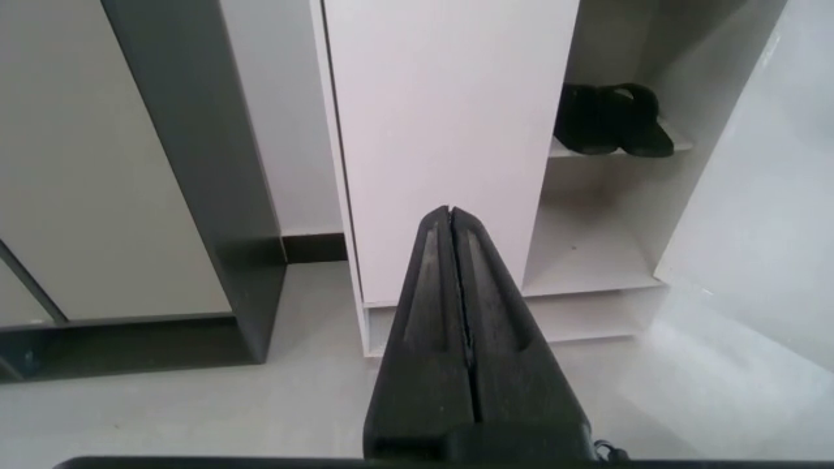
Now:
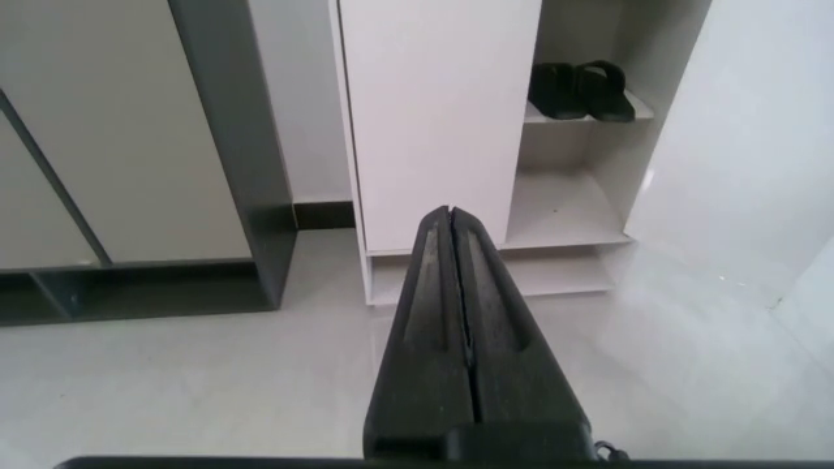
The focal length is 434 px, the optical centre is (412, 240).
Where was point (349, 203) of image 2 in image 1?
[341, 236]
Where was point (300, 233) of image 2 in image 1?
[289, 268]
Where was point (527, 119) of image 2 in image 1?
[552, 153]
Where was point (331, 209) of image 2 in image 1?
[322, 241]
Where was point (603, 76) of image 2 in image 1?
[631, 99]
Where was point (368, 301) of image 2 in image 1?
[365, 353]
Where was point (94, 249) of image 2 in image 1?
[46, 308]
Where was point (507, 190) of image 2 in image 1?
[525, 235]
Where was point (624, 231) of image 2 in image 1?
[655, 274]
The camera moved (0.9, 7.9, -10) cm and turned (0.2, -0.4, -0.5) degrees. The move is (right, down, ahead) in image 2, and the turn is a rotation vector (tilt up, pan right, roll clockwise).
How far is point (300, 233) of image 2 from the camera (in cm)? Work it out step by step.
Same point in image 1: (289, 268)
Lens distortion: small
Corrected for the turn = (289, 268) rotated by (-0.2, 0.4, 0.5) degrees = (292, 268)
Disparity in y = 268 - 233 = 35 px
Pixels from centre = 268 - 240 = 28 px
Depth = (focal length * move down - pixels from centre * move ahead) / disparity = (434 * 7.9 - 28 * (-10)) / 35 = (3428.6 - (-280)) / 35 = 3708.6 / 35 = 106.0 cm
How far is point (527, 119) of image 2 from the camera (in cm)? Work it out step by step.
Same point in image 1: (552, 153)
Lens distortion: small
Corrected for the turn = (552, 153) rotated by (-0.2, 0.4, 0.5) degrees = (556, 156)
Disparity in y = 156 - 119 = 37 px
Pixels from centre = 156 - 240 = -84 px
Depth = (focal length * move down - pixels from centre * move ahead) / disparity = (434 * 7.9 - (-84) * (-10)) / 37 = (3428.6 - 840) / 37 = 2588.6 / 37 = 70.0 cm
